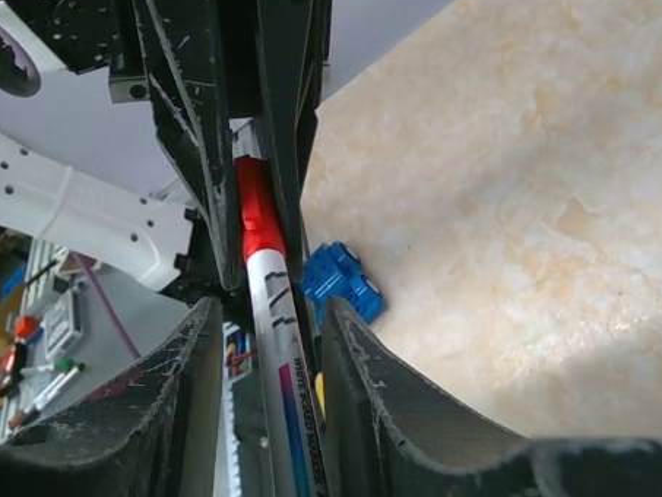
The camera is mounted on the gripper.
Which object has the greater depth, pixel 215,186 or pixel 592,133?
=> pixel 592,133
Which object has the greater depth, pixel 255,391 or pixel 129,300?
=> pixel 129,300
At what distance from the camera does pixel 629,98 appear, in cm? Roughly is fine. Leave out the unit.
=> 50
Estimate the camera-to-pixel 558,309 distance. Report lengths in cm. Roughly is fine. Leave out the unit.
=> 47
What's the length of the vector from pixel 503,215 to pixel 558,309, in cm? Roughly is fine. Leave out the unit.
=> 10
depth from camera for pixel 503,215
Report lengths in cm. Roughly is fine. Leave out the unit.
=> 53
